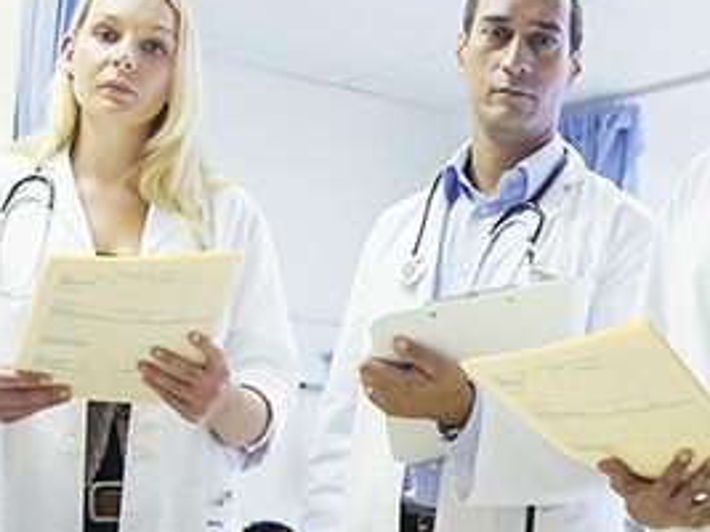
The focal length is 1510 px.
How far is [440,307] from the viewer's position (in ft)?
6.94

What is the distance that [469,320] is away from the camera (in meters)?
2.11

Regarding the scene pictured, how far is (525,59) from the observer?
2737 mm

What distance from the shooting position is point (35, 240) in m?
2.70

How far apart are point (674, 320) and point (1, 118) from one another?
99.2 inches

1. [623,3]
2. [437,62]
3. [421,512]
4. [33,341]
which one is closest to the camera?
[33,341]

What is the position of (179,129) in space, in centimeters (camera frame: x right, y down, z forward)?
(-30, -24, 281)

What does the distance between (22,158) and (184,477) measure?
658 mm

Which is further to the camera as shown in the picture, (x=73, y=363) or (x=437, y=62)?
(x=437, y=62)

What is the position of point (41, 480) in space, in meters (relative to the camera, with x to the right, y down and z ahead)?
(-0.48, 0.34, 2.59)

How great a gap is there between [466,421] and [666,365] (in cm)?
76

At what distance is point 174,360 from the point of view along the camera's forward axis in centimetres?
229

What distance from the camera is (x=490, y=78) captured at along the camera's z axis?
274 cm

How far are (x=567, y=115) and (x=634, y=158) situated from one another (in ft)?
1.42

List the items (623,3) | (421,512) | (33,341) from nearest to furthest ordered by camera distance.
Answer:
(33,341), (421,512), (623,3)

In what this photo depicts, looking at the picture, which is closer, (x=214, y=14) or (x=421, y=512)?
(x=421, y=512)

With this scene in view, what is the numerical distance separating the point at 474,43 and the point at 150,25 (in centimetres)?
57

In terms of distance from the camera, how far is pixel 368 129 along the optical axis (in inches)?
311

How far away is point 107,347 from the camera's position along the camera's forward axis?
224 cm

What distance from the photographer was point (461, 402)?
7.49 ft

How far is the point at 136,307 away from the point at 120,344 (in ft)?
0.33

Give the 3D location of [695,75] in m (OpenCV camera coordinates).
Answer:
(1.58, -0.90, 6.97)

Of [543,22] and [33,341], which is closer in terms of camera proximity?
[33,341]
